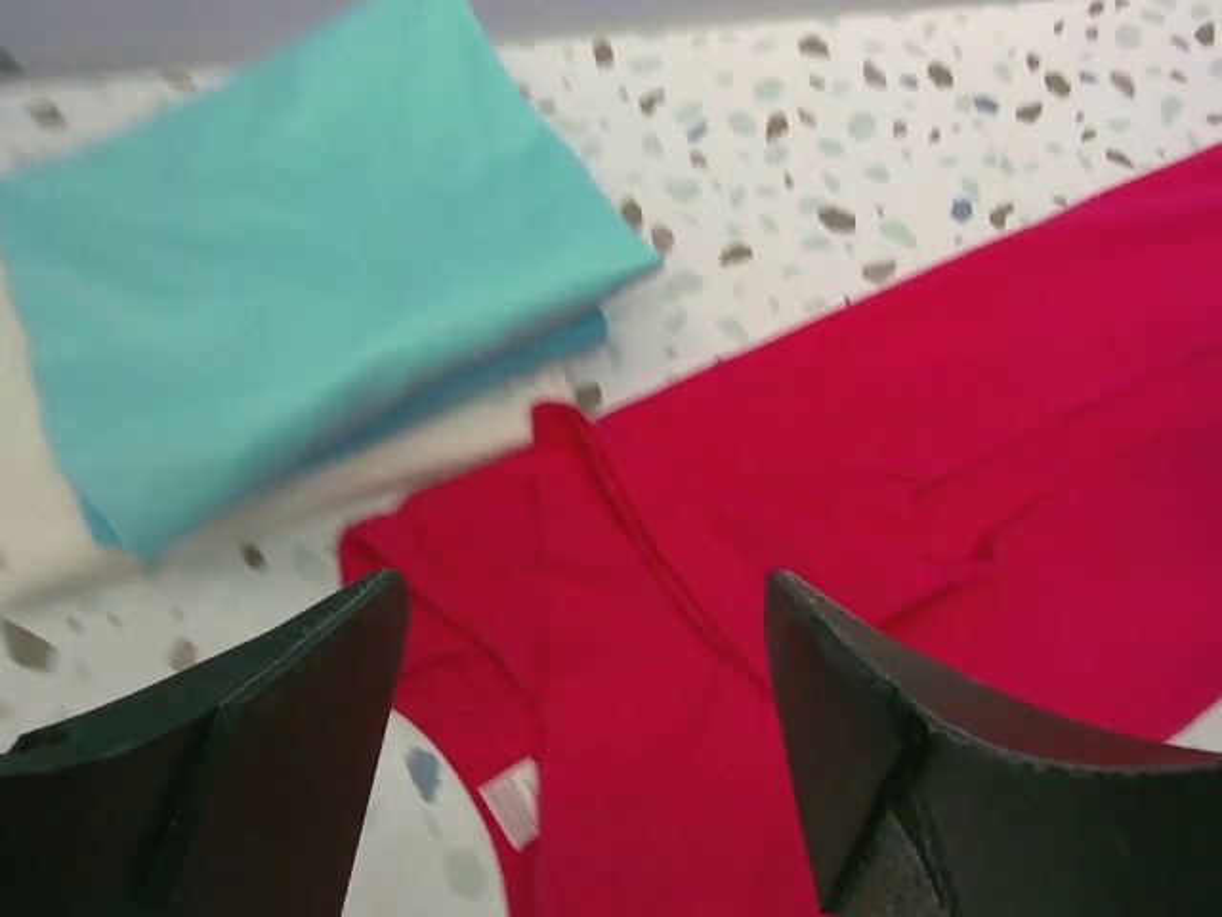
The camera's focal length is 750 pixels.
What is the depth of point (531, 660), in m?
0.313
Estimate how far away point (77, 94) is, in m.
0.424
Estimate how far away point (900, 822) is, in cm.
7.9
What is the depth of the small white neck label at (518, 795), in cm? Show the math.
Physical span ≈ 2.6 cm
Edge pixels: (504, 773), (539, 830)
Span in the image = sqrt((539 - 504)^2 + (830 - 773)^2) = 67 px
Depth = focal length * physical span / span in the image = 750 * 2.6 / 67 = 29.1 cm
